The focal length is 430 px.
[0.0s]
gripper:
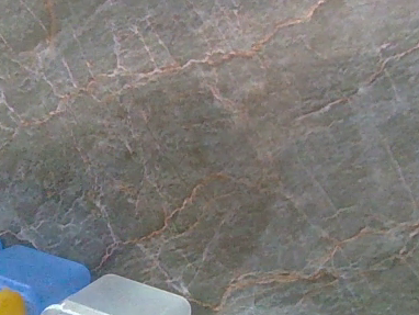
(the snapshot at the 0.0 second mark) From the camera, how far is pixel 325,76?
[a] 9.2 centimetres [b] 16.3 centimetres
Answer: a
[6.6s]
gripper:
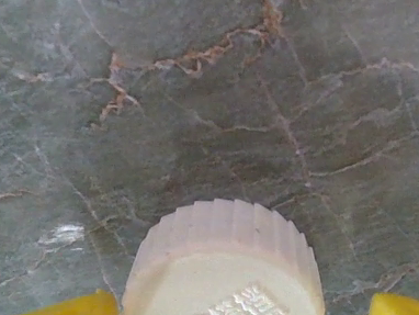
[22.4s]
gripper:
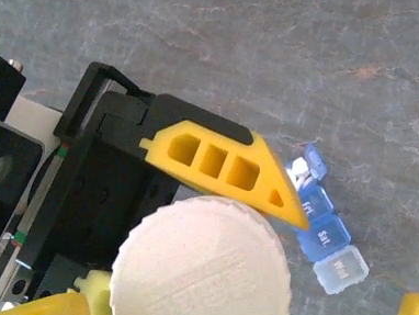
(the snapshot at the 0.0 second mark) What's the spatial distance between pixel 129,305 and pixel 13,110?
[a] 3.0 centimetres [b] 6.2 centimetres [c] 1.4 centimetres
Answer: b
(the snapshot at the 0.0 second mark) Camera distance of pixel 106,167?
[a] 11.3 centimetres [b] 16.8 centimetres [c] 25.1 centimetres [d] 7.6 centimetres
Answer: a
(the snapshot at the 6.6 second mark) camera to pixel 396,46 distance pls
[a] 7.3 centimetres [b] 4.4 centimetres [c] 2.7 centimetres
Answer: a
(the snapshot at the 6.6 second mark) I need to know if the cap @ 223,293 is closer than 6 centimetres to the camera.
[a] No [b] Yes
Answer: a
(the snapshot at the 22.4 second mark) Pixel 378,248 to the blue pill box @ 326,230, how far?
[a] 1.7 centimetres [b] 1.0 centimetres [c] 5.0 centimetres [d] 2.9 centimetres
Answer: c
